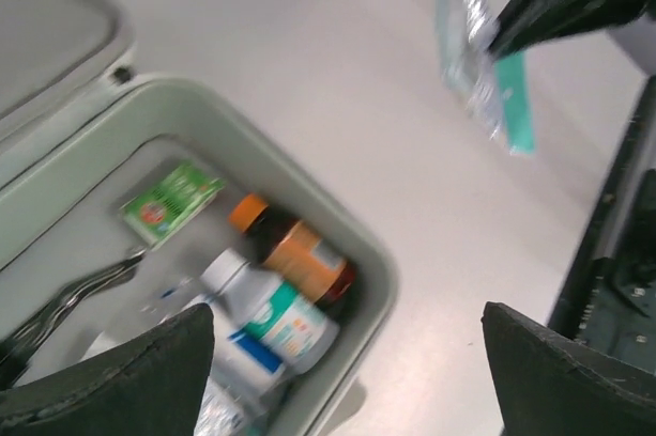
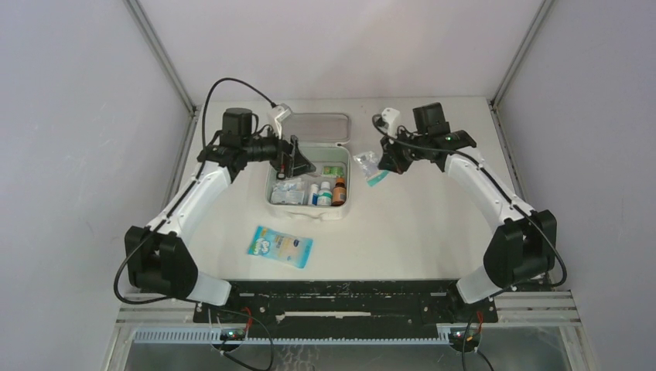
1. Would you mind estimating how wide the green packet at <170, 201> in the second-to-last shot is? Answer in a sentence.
The physical width of the green packet at <170, 201> in the second-to-last shot comes out to 1.3 inches.
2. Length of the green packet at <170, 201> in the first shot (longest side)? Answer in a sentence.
End to end, the green packet at <170, 201> in the first shot spans about 2.5 inches.
